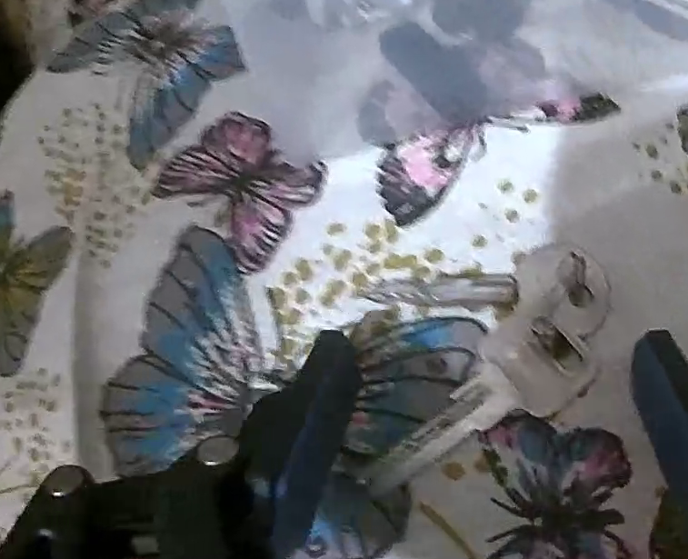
Which is closer to where the photo was taken from, point x=201, y=109 or point x=146, y=463? Answer in a sentence.
Point x=146, y=463 is closest.
please estimate depth for point x=139, y=109
A rough figure will do. Tell me briefly.
19cm from the camera.
Let me check the distance from point x=553, y=287 to point x=536, y=353. A rough figure will do. Tell me briefly.
~2cm
How far back from the lens is point x=463, y=4? A rough figure will do. Tell me briefly.
Somewhere near 12cm.
How far from point x=357, y=489 is point x=463, y=4? A rough figure will do. Tell me briefly.
Just about 12cm.
